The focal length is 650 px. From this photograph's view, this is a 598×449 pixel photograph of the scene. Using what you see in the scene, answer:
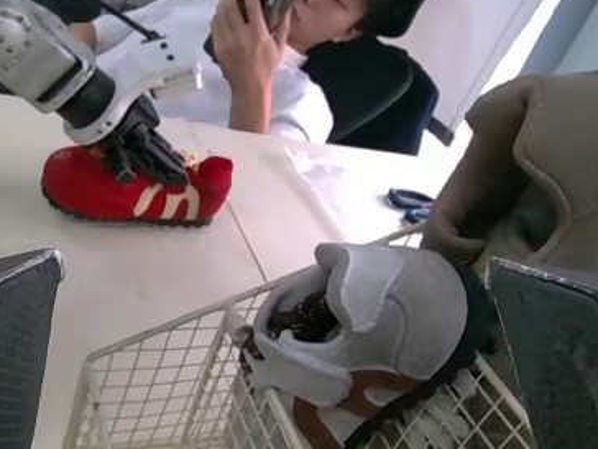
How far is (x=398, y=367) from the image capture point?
9.78 inches

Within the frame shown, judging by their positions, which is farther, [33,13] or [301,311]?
[33,13]

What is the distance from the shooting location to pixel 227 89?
978mm

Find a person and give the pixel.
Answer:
(288, 25)

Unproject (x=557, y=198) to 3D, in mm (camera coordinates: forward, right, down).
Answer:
(239, 92, -9)

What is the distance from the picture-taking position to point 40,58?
0.42m

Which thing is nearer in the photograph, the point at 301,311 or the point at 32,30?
the point at 301,311

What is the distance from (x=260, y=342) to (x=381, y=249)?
61 mm

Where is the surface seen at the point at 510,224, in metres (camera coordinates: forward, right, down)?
(0.269, 0.084, 0.000)

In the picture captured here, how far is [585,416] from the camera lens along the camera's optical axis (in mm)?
79

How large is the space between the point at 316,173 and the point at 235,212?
0.610 feet

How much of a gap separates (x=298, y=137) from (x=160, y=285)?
0.51 metres

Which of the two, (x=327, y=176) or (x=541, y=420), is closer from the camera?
(x=541, y=420)

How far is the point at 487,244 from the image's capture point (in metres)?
0.27

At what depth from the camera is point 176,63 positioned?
50.3 centimetres

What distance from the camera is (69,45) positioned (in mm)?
440

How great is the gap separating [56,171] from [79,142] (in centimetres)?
5.2

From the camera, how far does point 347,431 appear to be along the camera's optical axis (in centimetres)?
27.7
